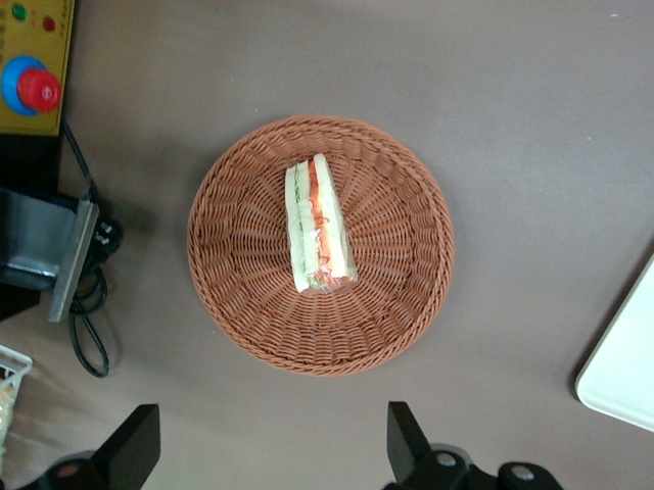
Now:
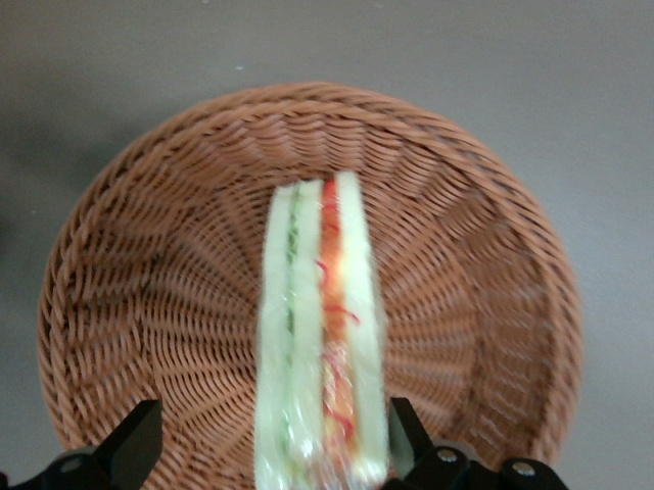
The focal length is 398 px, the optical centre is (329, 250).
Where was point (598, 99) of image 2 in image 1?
[452, 83]
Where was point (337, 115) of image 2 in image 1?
[306, 129]
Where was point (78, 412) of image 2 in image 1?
[214, 298]
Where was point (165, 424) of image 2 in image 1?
[255, 305]
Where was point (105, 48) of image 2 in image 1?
[187, 114]
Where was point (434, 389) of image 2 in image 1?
[394, 261]
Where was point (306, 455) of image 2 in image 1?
[312, 272]
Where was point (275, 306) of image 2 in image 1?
[293, 221]
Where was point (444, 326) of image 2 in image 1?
[389, 225]
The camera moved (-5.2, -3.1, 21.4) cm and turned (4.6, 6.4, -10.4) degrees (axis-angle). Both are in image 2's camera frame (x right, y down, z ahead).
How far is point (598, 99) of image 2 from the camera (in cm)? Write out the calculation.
Same point in image 1: (452, 83)
Lens distortion: small
Without the rotation = (452, 83) rotated by (-4.6, -6.4, 10.4) degrees = (426, 143)
Disparity in x = 426 − 598 = -172 px
Pixels from centre = 426 − 329 = 97 px
Depth = (focal length × move right − pixels from centre × move ahead) / disparity = (398 × (-5.2) − 97 × 21.4) / (-172) = (-2069.6 − 2075.8) / (-172) = -4145.4 / (-172) = 24.1 cm
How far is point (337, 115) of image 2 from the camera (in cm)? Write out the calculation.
Same point in image 1: (306, 129)
Lens distortion: small
Without the rotation = (306, 129) rotated by (-4.6, -6.4, 10.4) degrees = (281, 156)
Disparity in x = 281 − 337 = -56 px
Pixels from centre = 281 − 329 = -48 px
Depth = (focal length × move right − pixels from centre × move ahead) / disparity = (398 × (-5.2) − (-48) × 21.4) / (-56) = (-2069.6 − (-1027.2)) / (-56) = -1042.4 / (-56) = 18.6 cm
